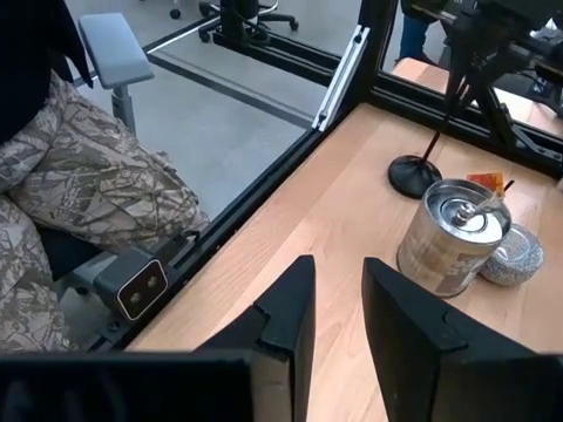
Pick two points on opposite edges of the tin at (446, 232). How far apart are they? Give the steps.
Real span ≈ 6.8 cm
Edges: (416, 212), (485, 258)
Apparent span = √((485 − 416)² + (258 − 212)²) = 83 px
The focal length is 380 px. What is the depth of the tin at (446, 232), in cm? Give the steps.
Depth = focal length × real span ÷ apparent span = 380 × 6.8 ÷ 83 = 31.1 cm
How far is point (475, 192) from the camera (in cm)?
33.6
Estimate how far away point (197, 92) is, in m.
2.057
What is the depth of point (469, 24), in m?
0.339
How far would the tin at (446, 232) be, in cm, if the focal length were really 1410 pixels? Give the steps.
Depth = focal length × real span ÷ apparent span = 1410 × 6.8 ÷ 83 = 115.5 cm
